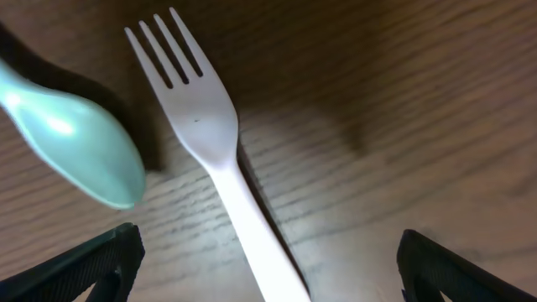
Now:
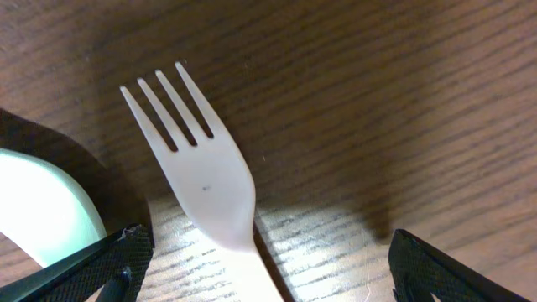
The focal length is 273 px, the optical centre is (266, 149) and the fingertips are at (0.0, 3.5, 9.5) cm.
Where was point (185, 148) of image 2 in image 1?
[180, 86]
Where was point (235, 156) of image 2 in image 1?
[221, 92]
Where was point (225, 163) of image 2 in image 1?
[212, 98]
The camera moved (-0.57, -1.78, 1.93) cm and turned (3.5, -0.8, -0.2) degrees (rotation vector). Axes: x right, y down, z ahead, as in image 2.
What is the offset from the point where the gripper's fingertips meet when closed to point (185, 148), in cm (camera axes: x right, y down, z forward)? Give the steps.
Match in image 1: (180, 86)
Lens distortion: small
Without the rotation = (180, 86) rotated by (-3.5, 0.8, 0.2) degrees = (185, 103)
Parallax in y = 103 − 148 = -45 px
Pixels from centre = 103 − 149 = -46 px
Depth = (focal length × move down − pixels from centre × move ahead) / parallax = (273 × (-1.78) − (-46) × 1.93) / (-45) = (-485.94 − (-88.78)) / (-45) = -397.16 / (-45) = 8.8 cm
Right of the camera = (x − centre x) × depth / focal length = (185 − 266) × 8.8 / 273 = -2.6 cm
Down from the camera = (y − centre y) × depth / focal length = (148 − 149) × 8.8 / 273 = 0.0 cm
From the fingertips = (right, down, depth) − fingertips = (-2.6, 0.0, 8.8) − (0.0, 3.5, 9.5) = (-2.6, -3.5, -0.7) cm
If I closed now, would that point be between the fingertips? no
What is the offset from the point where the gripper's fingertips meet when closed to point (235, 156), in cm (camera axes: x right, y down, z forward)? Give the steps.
Match in image 1: (221, 92)
Lens distortion: small
Without the rotation = (221, 92) rotated by (-3.5, 0.8, 0.2) degrees = (226, 109)
Parallax in y = 109 − 156 = -47 px
Pixels from centre = 109 − 149 = -40 px
Depth = (focal length × move down − pixels from centre × move ahead) / parallax = (273 × (-1.78) − (-40) × 1.93) / (-47) = (-485.94 − (-77.2)) / (-47) = -408.74 / (-47) = 8.7 cm
Right of the camera = (x − centre x) × depth / focal length = (235 − 266) × 8.7 / 273 = -1.0 cm
Down from the camera = (y − centre y) × depth / focal length = (156 − 149) × 8.7 / 273 = 0.2 cm
From the fingertips = (right, down, depth) − fingertips = (-1.0, 0.2, 8.7) − (0.0, 3.5, 9.5) = (-1.0, -3.3, -0.8) cm
If I closed now, would that point be between the fingertips? no
